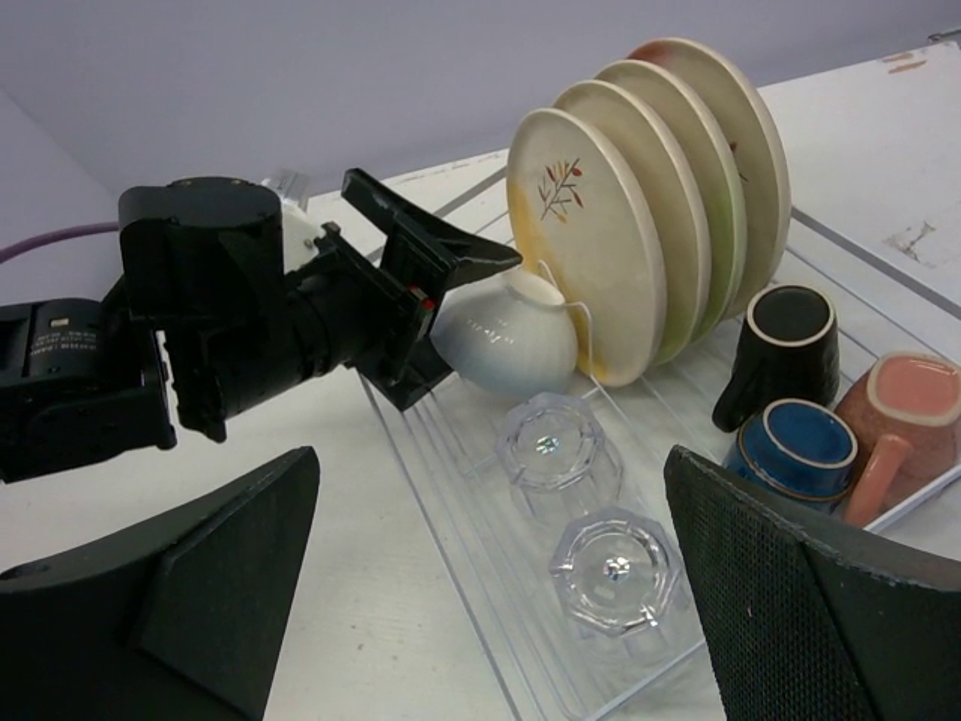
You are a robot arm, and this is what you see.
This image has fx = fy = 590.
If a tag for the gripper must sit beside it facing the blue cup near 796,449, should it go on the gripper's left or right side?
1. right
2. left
1
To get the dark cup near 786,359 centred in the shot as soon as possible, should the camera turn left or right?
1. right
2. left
1
